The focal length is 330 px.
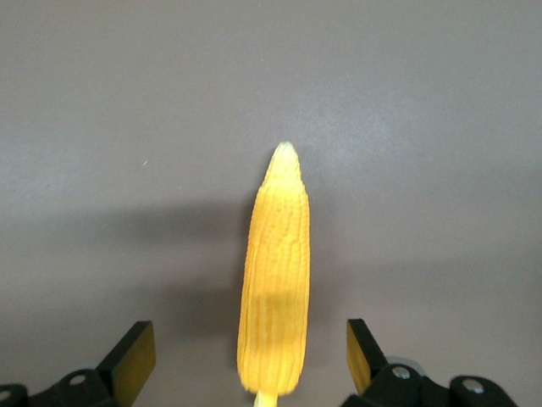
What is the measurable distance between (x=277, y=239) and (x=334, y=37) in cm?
16.0

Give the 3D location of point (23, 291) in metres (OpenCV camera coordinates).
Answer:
(-0.206, 0.071, 0.268)

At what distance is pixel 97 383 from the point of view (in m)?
0.101

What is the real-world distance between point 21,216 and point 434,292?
341 millimetres

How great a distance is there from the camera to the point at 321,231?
0.861ft

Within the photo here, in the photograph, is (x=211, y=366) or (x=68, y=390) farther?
(x=211, y=366)

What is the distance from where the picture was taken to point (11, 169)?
259mm

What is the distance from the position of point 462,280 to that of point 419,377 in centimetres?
19.7

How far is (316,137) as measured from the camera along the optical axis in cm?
25.6

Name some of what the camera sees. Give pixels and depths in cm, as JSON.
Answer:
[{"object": "corn", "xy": [276, 288], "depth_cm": 21.7}]

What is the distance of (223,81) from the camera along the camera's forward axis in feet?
0.829

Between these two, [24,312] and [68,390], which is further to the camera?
[24,312]

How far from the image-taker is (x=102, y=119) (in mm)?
255

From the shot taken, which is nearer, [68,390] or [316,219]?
[68,390]

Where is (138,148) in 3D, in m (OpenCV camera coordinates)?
(-0.106, -0.044, 0.257)

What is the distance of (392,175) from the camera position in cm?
25.8

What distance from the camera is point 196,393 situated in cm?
27.5

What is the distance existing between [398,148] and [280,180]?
0.102 meters
